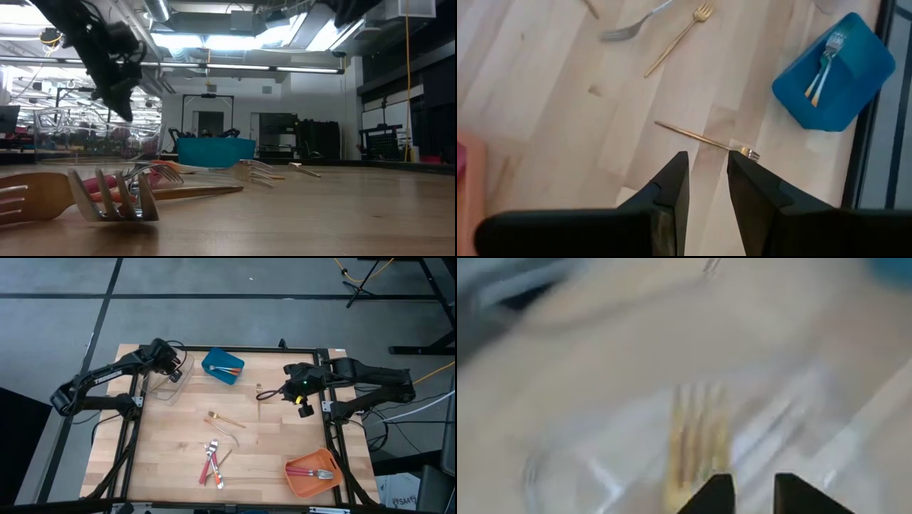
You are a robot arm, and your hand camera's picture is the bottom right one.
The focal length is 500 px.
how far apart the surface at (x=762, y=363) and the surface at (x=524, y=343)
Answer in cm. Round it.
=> Approximately 11 cm.
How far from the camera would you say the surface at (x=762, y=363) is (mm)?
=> I'd say 226 mm.
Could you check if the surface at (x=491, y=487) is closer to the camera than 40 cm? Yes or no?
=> Yes.
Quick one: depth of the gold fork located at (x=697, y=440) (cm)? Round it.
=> Close to 22 cm.
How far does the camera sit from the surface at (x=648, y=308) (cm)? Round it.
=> Estimated at 24 cm.
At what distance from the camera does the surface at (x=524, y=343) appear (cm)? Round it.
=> I'd say 24 cm.
